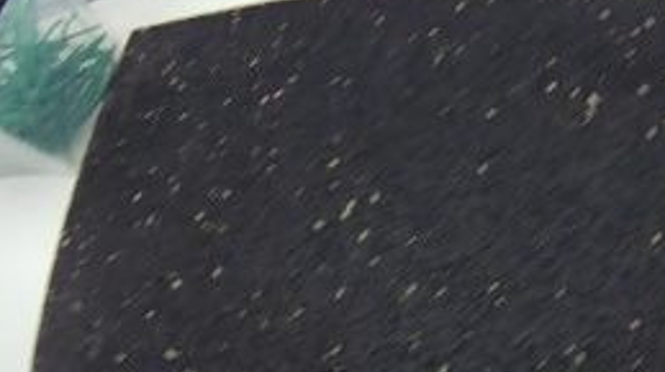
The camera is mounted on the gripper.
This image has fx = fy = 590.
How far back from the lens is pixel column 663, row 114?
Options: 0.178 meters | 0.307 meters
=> 0.307 meters
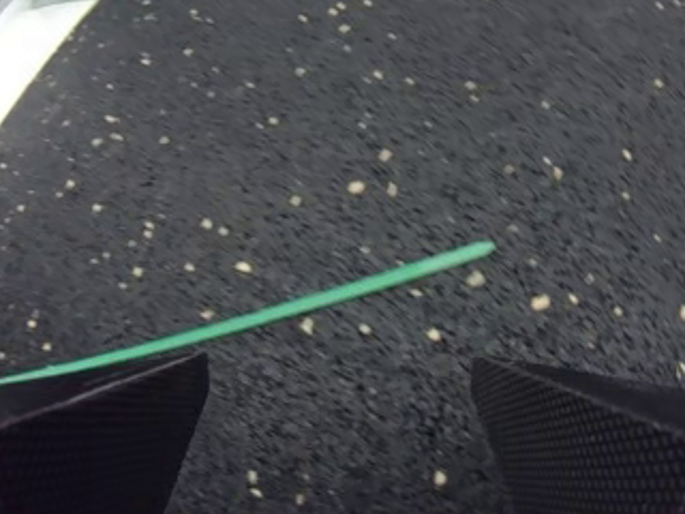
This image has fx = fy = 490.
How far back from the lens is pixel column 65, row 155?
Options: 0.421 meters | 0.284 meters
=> 0.284 meters
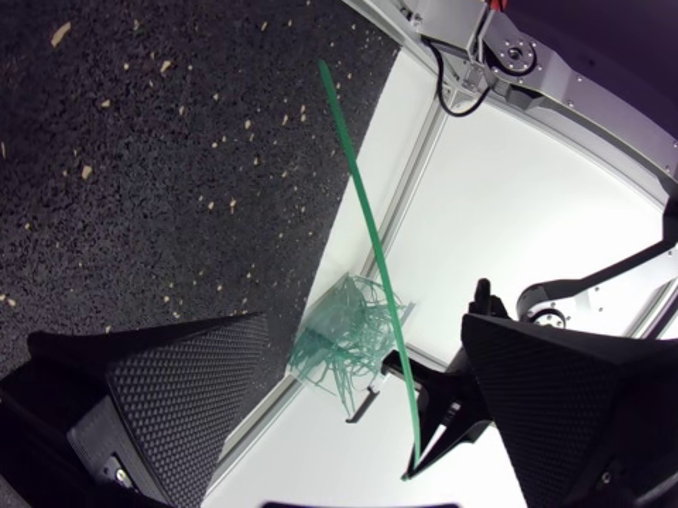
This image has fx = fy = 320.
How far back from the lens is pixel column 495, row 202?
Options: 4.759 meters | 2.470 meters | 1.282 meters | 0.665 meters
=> 0.665 meters
